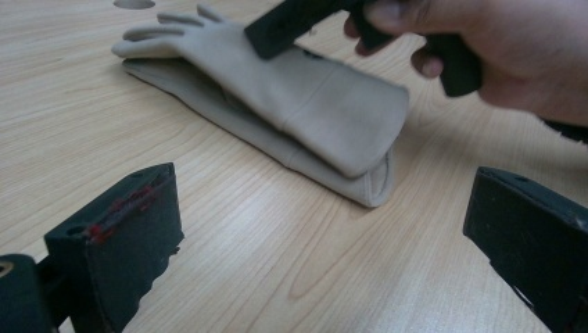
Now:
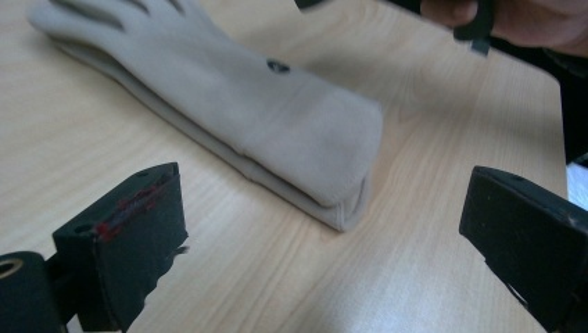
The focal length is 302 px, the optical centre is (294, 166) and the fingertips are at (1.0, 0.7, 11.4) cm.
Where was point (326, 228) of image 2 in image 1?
[355, 206]
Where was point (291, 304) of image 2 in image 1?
[325, 266]
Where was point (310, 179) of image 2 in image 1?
[339, 151]
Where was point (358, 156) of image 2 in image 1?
[382, 131]
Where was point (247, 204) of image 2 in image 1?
[284, 188]
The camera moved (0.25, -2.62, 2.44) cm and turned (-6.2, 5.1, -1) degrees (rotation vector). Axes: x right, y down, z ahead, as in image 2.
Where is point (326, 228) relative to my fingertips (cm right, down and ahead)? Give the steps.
Match in image 1: (355, 206)
Lens distortion: small
Without the rotation = (355, 206) rotated by (6.2, -5.1, 1) degrees = (327, 174)
Parallax in y = 174 - 228 = -54 px
Pixels from centre = 174 - 166 = 8 px
Depth = (focal length × move down - pixels from centre × move ahead) / parallax = (302 × (-2.62) - 8 × 2.44) / (-54) = (-791.24 - 19.52) / (-54) = -810.76 / (-54) = 15.0 cm
Right of the camera = (x - centre x) × depth / focal length = (326 - 294) × 15.0 / 302 = 1.6 cm
Down from the camera = (y - centre y) × depth / focal length = (228 - 166) × 15.0 / 302 = 3.1 cm
Offset = (right, down, depth) - fingertips = (1.6, 3.1, 15.0) - (1.0, 0.7, 11.4) = (0.6, 2.4, 3.6) cm
If I closed now, would that point be between the fingertips? no
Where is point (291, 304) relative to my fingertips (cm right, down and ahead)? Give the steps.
Match in image 1: (325, 266)
Lens distortion: small
Without the rotation = (325, 266) rotated by (6.2, -5.1, 1) degrees = (296, 231)
Parallax in y = 231 - 304 = -73 px
Pixels from centre = 231 - 166 = 65 px
Depth = (focal length × move down - pixels from centre × move ahead) / parallax = (302 × (-2.62) - 65 × 2.44) / (-73) = (-791.24 - 158.6) / (-73) = -949.84 / (-73) = 13.0 cm
Right of the camera = (x - centre x) × depth / focal length = (291 - 294) × 13.0 / 302 = -0.1 cm
Down from the camera = (y - centre y) × depth / focal length = (304 - 166) × 13.0 / 302 = 5.9 cm
Offset = (right, down, depth) - fingertips = (-0.1, 5.9, 13.0) - (1.0, 0.7, 11.4) = (-1.1, 5.2, 1.6) cm
If I closed now, would that point be between the fingertips? no
